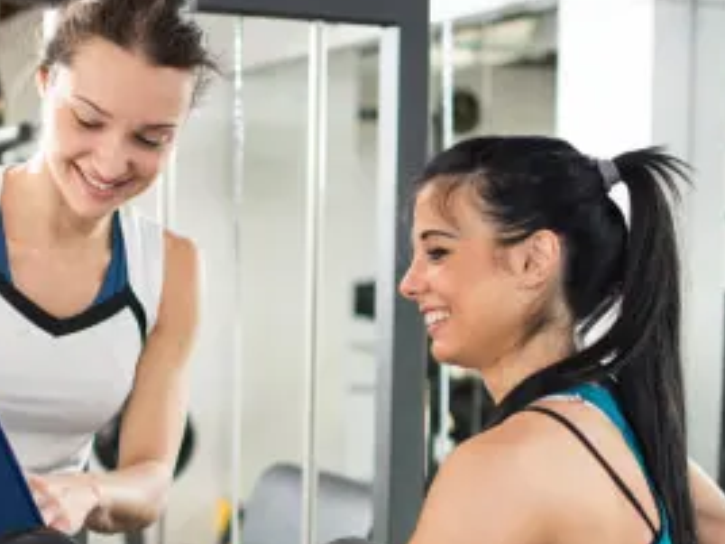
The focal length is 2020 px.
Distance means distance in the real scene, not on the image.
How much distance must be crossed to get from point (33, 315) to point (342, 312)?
4894 millimetres

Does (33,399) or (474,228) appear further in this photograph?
(33,399)

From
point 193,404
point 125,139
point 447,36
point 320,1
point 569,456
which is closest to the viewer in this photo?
point 569,456

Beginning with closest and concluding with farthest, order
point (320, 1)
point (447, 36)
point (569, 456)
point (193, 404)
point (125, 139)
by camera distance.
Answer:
point (569, 456) → point (125, 139) → point (320, 1) → point (447, 36) → point (193, 404)

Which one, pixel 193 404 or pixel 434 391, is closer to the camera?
pixel 434 391

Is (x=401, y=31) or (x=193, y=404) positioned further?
(x=193, y=404)

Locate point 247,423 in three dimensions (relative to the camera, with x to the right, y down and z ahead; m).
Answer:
(-0.39, 0.51, 6.80)

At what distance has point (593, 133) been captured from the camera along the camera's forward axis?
184 inches

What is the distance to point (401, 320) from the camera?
11.4 feet

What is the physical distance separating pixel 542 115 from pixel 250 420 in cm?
196

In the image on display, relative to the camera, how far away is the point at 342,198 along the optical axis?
6669mm

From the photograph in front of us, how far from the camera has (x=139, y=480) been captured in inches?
81.1

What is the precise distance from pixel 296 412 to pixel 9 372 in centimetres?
493

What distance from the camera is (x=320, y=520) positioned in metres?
4.55

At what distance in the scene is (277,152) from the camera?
6737 mm

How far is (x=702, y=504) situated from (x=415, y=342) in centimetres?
166

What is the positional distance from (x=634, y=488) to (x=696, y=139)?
3.19 m

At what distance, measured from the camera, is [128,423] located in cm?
214

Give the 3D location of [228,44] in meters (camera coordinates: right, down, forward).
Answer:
(-0.37, -0.62, 5.51)

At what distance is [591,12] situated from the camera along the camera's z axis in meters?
4.68

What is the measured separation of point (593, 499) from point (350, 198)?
5111 mm

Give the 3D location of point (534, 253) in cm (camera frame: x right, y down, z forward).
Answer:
(14, -2, 166)

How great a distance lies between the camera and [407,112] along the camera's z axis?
340cm
